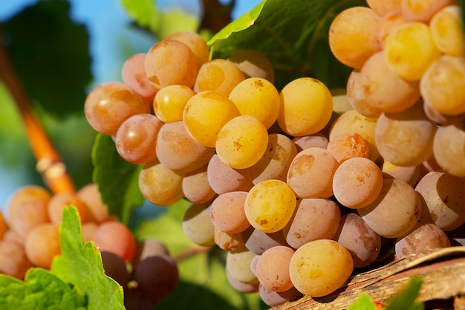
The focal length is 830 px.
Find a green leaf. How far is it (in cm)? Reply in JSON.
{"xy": [116, 179], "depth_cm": 26.3}
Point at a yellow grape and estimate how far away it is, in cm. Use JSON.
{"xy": [320, 267], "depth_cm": 19.2}
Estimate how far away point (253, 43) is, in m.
0.23
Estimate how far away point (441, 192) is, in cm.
19.3
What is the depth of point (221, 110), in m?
0.20
